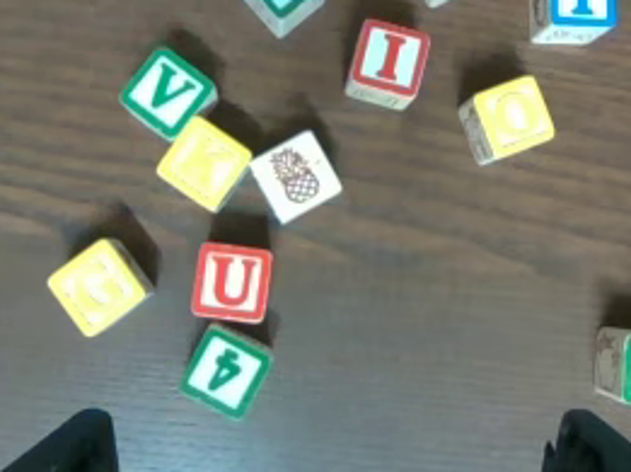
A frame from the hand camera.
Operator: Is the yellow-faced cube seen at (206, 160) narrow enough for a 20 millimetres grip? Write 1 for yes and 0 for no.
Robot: 0
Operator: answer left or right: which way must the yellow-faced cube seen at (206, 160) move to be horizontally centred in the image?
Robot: Right.
